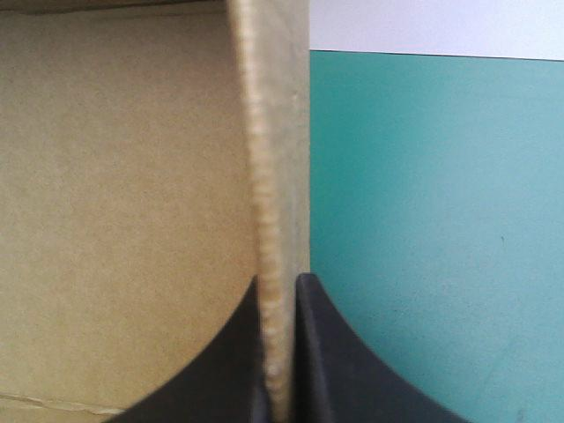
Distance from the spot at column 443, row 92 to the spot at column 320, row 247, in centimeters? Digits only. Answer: 22.8
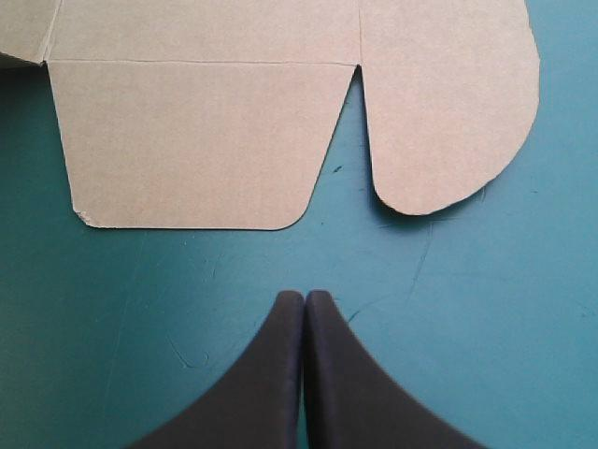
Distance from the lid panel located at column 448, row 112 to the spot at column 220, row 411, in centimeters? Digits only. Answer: 20.9
